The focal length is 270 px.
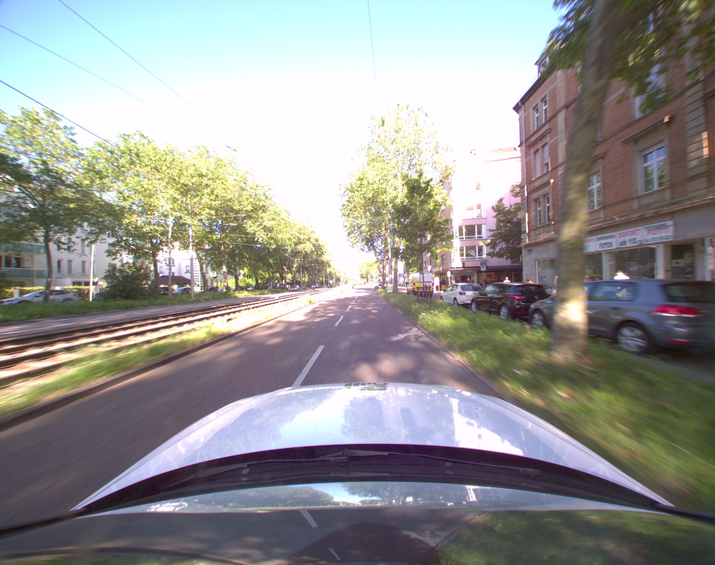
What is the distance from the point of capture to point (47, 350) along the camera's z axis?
7.06 meters

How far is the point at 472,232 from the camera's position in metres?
41.0

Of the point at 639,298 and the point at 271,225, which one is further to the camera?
the point at 271,225

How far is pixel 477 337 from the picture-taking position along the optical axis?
18.8ft

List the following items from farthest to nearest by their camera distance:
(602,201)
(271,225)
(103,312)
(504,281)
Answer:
(271,225), (103,312), (602,201), (504,281)

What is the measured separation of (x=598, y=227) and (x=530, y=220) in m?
6.77

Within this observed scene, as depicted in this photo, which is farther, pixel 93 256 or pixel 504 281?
pixel 93 256

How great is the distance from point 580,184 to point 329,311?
11.8 metres

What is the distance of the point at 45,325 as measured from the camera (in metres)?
12.1

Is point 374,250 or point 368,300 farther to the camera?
point 374,250

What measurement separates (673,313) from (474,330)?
3.38 m

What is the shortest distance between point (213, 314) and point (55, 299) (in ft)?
55.2

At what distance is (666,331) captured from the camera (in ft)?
14.9

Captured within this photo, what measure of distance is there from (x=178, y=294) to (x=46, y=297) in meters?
11.0

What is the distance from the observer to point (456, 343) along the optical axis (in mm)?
5780

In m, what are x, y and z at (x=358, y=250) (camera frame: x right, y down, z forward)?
(-0.81, -5.50, 49.81)

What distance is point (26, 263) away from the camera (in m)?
31.7

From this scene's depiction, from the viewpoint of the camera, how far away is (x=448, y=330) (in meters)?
6.87

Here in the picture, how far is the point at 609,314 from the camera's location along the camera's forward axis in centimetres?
547

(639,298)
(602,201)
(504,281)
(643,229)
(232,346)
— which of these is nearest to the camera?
(639,298)

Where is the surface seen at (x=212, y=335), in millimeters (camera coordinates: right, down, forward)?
(-4021, 1449, 7165)

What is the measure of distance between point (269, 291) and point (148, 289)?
27.0m

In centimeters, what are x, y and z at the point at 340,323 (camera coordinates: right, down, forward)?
(-81, 156, 995)
